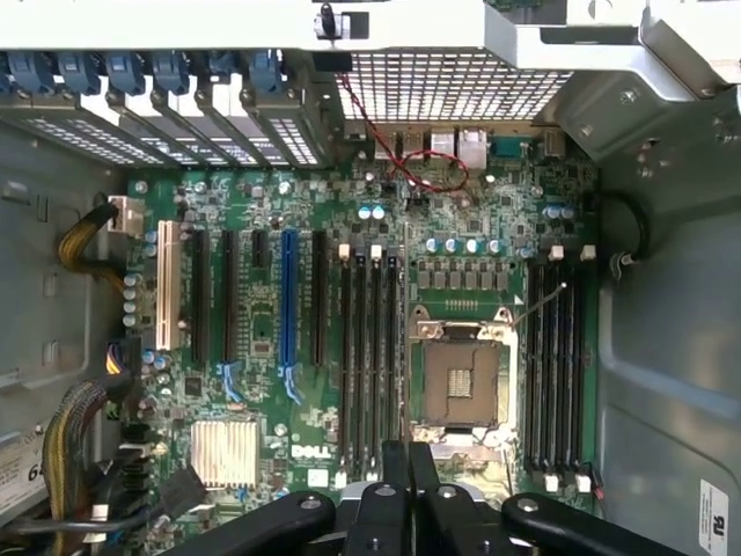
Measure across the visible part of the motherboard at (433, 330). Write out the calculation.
Real size: about 30.6 cm
Edges: (143, 359), (596, 314)
Size in pixels = sqrt((596 - 143)^2 + (359 - 314)^2) = 455 px
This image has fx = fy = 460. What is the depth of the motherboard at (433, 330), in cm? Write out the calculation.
Distance = focal length * real size / size in pixels = 460 * 30.6 / 455 = 30.9 cm
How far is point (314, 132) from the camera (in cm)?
23.9
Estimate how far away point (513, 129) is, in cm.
28.2
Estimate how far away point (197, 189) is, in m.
0.313
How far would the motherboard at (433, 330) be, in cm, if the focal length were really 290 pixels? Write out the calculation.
Distance = focal length * real size / size in pixels = 290 * 30.6 / 455 = 19.5 cm
